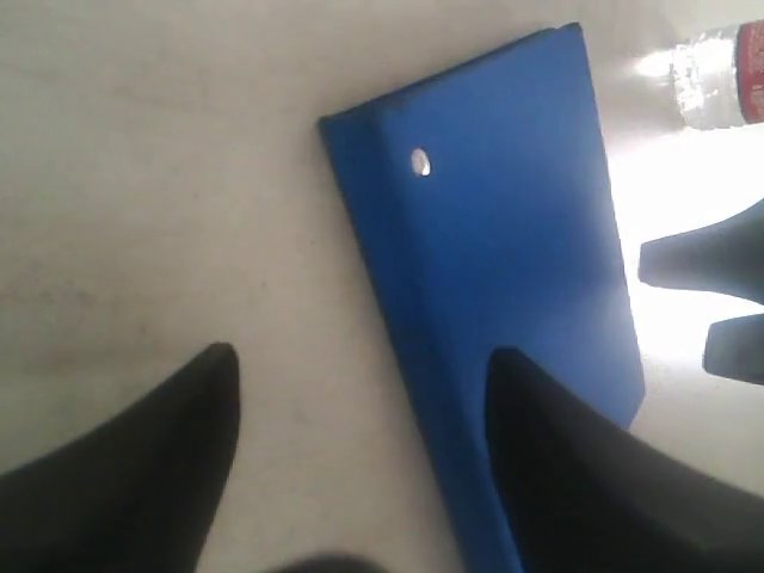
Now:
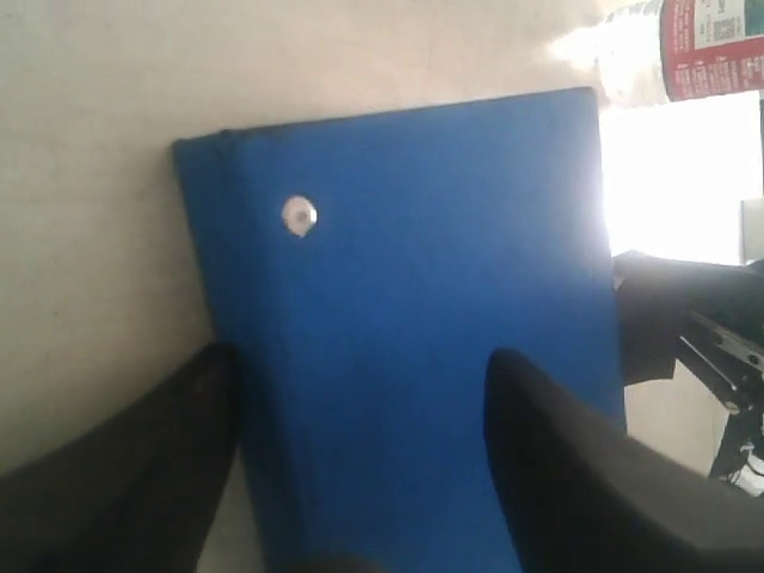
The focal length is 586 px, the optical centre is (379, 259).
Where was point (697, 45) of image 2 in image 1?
out of view
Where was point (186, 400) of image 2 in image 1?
on the gripper
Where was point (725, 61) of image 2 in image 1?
out of view
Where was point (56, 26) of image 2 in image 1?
out of view
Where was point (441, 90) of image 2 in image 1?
hidden
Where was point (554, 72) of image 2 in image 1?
[625, 86]
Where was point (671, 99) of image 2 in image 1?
[746, 121]
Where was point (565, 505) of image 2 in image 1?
on the gripper
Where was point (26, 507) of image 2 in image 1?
on the gripper
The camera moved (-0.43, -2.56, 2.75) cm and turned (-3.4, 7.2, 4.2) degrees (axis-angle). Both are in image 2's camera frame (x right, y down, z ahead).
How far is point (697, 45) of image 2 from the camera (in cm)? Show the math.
Same point in image 1: out of view, so can't triangulate
Estimated depth ≈ 32.9 cm
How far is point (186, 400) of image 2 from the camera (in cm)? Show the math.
Same point in image 1: it moves with the camera, so can't triangulate
Estimated depth ≈ 9.3 cm
